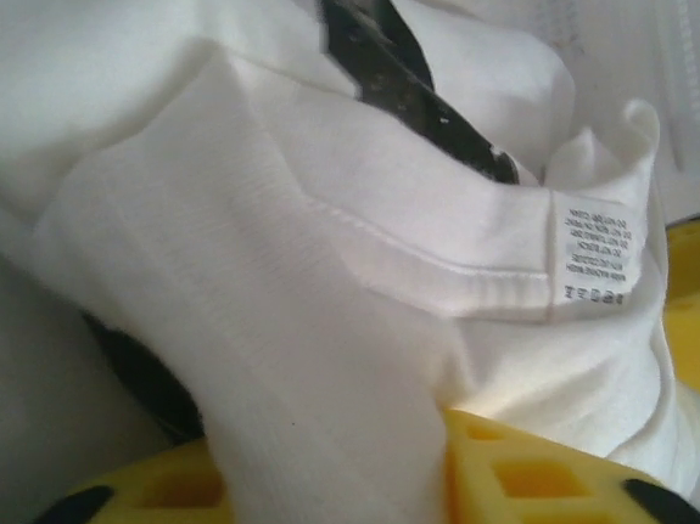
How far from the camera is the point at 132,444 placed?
8.1 cm

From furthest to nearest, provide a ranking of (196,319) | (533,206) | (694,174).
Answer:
(694,174) > (533,206) > (196,319)

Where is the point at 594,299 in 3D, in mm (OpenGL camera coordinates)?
(54, -8, -104)

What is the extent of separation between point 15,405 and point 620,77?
37.3 cm

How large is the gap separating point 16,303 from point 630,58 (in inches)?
15.96

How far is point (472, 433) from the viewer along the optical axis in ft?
0.262

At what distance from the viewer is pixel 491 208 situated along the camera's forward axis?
9.9 centimetres

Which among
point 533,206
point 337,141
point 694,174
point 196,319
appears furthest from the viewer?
point 694,174

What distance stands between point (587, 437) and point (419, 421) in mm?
51

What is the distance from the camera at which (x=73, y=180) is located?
0.062 meters

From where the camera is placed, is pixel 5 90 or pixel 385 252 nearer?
pixel 5 90

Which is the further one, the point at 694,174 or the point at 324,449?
the point at 694,174

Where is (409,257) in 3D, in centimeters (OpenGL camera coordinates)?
(1.1, 0.1, -8.7)

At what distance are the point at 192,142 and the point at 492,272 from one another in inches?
2.43

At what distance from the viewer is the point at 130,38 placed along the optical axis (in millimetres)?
69

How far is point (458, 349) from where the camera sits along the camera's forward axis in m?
0.088

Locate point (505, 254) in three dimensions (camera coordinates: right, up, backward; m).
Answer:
(0.032, 0.002, -0.099)

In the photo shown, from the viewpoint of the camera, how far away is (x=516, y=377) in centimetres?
9.1

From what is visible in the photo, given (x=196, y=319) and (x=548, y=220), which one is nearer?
(x=196, y=319)

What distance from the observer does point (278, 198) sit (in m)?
0.070

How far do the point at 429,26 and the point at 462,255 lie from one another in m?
0.064

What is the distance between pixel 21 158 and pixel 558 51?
0.819 ft

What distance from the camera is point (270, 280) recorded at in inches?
2.63
